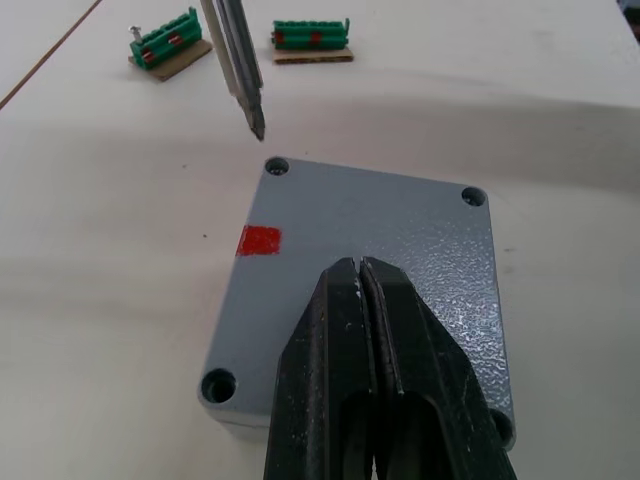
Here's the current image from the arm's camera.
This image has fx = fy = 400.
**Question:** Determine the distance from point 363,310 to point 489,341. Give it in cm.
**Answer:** approx. 4.0 centimeters

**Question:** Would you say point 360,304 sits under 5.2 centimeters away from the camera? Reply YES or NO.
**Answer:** NO

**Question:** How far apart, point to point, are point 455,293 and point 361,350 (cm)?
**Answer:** approx. 4.8 centimeters

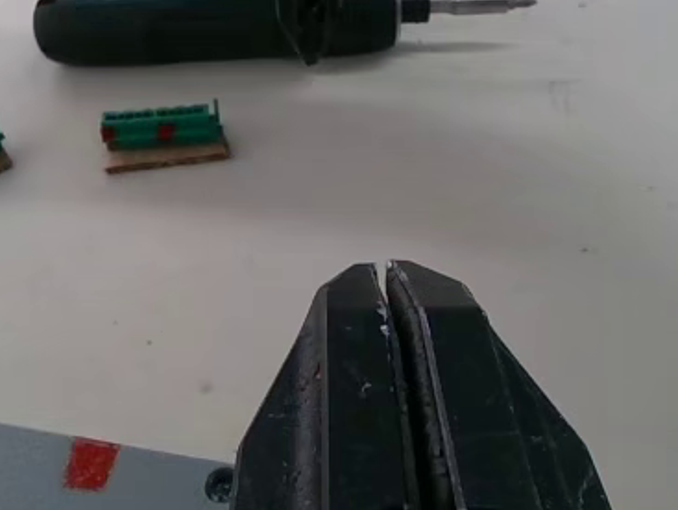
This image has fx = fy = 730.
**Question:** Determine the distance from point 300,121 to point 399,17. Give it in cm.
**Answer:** approx. 7.3 centimeters

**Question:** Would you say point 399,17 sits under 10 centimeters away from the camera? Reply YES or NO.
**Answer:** NO

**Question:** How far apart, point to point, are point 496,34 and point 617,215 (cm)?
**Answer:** approx. 13.4 centimeters

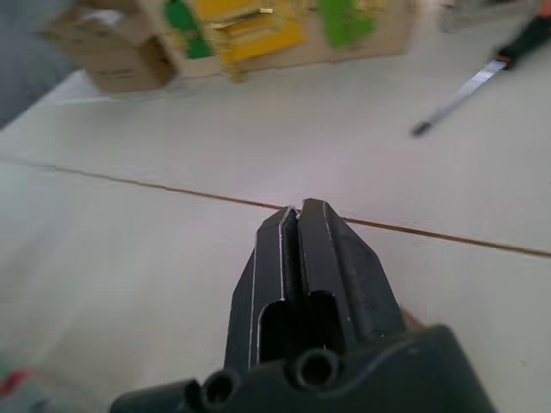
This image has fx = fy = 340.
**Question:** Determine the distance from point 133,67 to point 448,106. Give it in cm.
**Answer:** approx. 38.2 centimeters

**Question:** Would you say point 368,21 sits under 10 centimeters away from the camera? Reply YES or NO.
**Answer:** NO

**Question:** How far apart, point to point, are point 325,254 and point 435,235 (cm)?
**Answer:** approx. 14.0 centimeters

